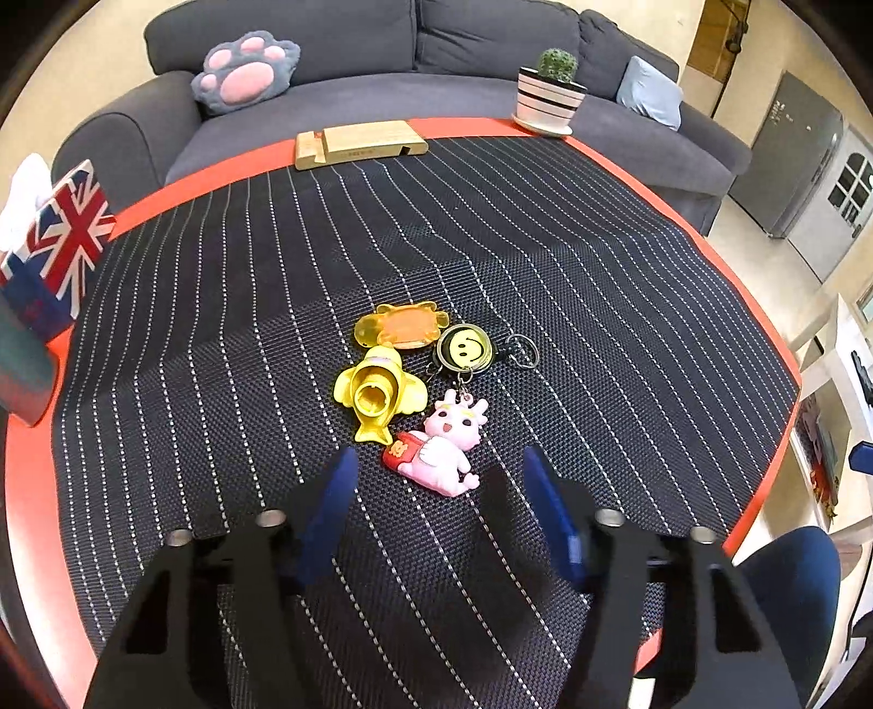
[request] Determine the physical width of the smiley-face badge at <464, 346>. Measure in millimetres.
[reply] Close to 26 millimetres.
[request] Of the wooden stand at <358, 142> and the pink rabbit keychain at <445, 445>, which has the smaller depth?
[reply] That would be the pink rabbit keychain.
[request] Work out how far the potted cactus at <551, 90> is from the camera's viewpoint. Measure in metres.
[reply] Its depth is about 0.297 metres.
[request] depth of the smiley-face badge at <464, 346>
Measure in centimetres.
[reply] The smiley-face badge at <464, 346> sits about 15.3 centimetres away.
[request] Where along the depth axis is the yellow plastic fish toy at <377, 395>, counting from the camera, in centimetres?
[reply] Around 12.7 centimetres.
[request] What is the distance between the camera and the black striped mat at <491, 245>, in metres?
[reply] 0.208 metres or so.
